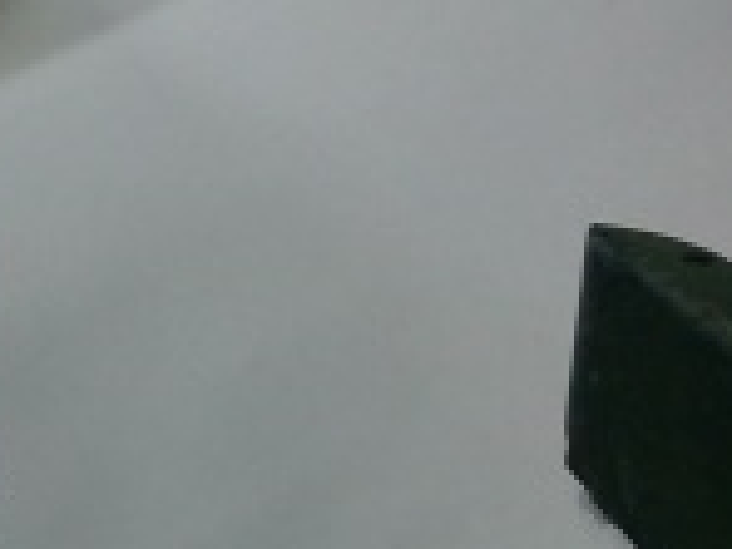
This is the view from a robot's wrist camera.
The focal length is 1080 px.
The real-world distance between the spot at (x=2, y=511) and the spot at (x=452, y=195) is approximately 11 cm.
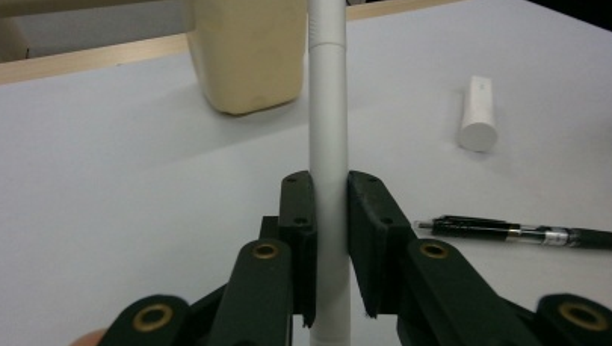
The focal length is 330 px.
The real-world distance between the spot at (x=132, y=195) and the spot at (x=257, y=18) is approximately 15 cm.
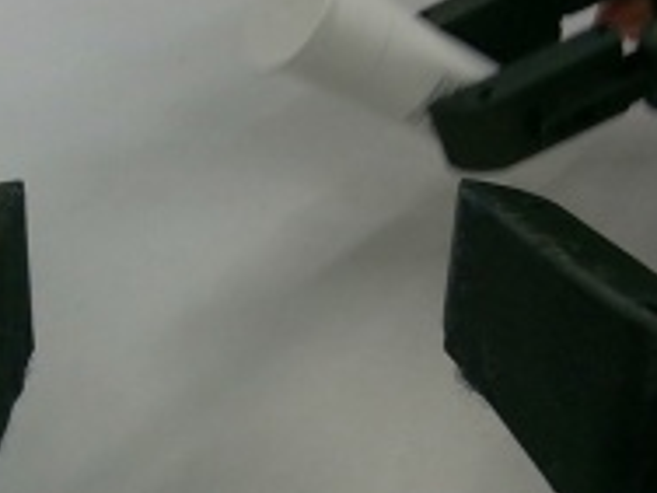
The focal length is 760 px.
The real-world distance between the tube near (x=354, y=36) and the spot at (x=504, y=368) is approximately 8 cm.
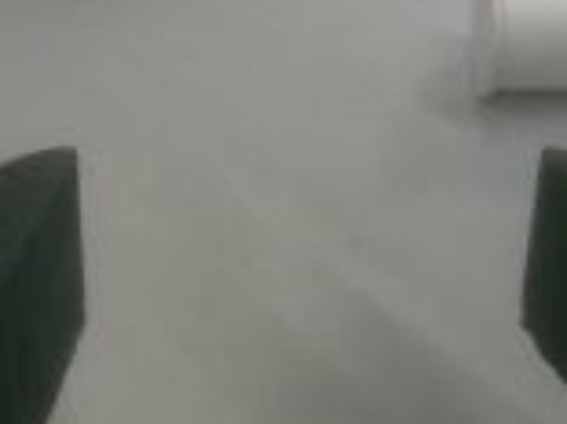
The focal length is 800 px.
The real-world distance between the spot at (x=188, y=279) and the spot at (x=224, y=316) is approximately 1 cm.
